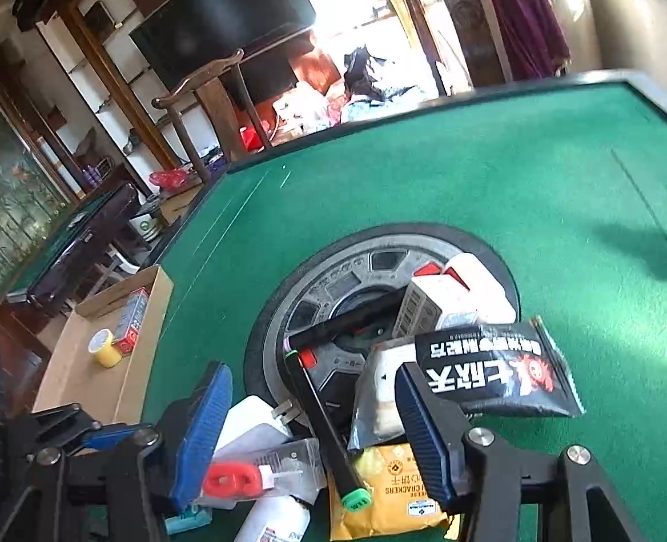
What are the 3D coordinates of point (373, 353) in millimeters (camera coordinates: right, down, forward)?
(24, 47, 199)

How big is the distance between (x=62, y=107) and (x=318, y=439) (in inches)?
153.47

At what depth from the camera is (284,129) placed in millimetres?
2157

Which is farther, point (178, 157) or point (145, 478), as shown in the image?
point (178, 157)

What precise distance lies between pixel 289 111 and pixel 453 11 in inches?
58.85

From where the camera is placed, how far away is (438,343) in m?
0.181

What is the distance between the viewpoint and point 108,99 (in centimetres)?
230.0

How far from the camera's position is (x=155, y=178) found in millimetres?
2560

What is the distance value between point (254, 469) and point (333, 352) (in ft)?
0.368

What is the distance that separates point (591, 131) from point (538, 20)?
0.754m

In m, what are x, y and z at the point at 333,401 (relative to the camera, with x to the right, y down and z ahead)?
(0.001, 0.091, 0.234)

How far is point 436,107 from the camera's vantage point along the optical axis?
1.670 ft

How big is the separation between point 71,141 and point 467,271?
12.515 ft

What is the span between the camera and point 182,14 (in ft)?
5.497

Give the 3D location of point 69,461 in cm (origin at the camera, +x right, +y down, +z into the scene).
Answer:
(-6.5, 4.8, 6.0)

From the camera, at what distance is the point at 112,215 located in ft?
5.188

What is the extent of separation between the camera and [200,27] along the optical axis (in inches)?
68.66

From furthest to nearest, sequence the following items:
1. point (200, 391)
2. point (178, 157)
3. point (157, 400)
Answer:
point (178, 157) → point (157, 400) → point (200, 391)

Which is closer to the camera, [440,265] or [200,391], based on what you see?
[200,391]

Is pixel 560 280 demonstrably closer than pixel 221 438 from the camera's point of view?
No

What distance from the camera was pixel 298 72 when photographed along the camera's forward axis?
2036 millimetres

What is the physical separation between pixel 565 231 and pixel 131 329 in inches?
18.27

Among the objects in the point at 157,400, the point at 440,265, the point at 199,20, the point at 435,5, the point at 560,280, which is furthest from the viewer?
the point at 199,20
